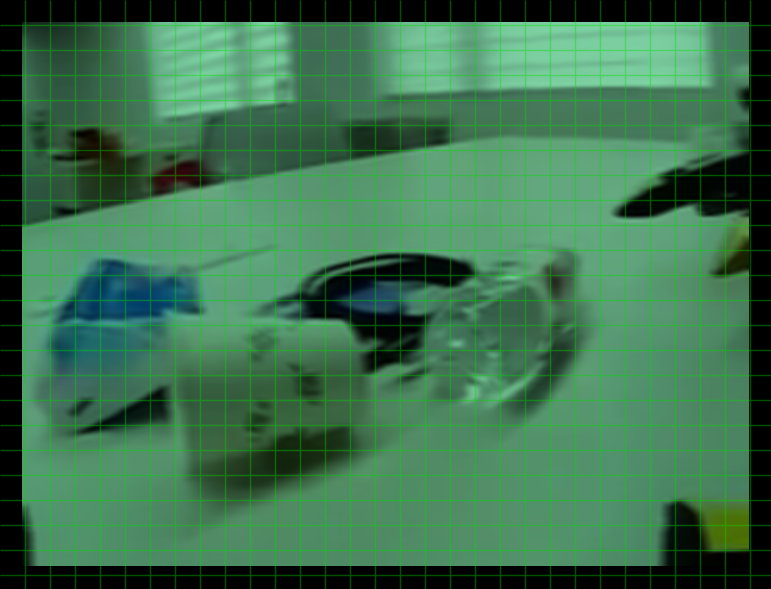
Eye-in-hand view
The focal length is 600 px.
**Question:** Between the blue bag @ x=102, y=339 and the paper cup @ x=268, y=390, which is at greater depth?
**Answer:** the blue bag

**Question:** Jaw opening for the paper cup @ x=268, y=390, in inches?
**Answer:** roughly 2.3 inches

